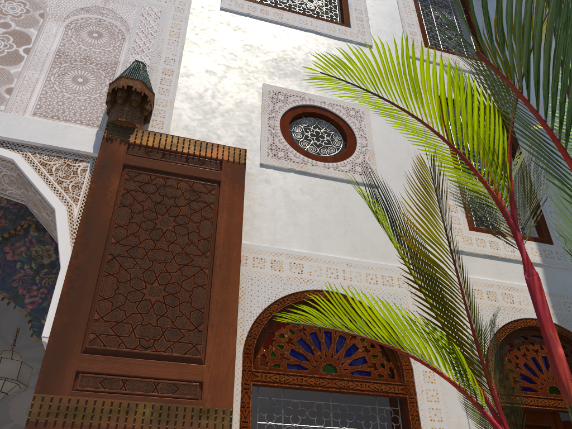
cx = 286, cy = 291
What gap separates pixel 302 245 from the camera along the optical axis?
2.00 m

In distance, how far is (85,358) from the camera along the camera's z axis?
4.86 feet

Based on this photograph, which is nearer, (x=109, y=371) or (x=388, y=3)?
(x=109, y=371)

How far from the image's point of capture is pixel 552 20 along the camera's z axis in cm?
94

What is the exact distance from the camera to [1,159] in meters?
1.85

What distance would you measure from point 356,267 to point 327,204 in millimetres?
339

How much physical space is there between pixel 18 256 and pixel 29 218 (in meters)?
0.19

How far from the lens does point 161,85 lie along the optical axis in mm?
2251

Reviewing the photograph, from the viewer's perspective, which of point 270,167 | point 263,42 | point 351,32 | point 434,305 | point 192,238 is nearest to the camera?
point 434,305

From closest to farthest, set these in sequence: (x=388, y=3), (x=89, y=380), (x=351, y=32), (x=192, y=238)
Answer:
(x=89, y=380) < (x=192, y=238) < (x=351, y=32) < (x=388, y=3)

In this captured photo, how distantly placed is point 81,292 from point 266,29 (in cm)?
190

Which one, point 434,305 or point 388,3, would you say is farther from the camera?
point 388,3

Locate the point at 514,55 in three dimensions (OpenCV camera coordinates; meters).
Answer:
(0.76, -0.79, 1.63)

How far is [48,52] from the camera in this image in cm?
217

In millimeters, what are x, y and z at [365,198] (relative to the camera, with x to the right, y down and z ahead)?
(227, -270, 1406)

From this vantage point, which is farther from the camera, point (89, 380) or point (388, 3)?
point (388, 3)

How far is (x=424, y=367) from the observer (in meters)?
1.85

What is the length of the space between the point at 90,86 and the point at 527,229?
7.43 ft

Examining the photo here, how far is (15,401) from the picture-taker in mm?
3561

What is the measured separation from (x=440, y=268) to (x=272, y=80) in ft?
5.70

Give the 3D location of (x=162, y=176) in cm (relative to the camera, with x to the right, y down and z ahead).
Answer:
(-48, -45, 191)

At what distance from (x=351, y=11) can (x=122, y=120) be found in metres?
1.81

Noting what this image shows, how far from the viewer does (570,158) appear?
1.03 meters
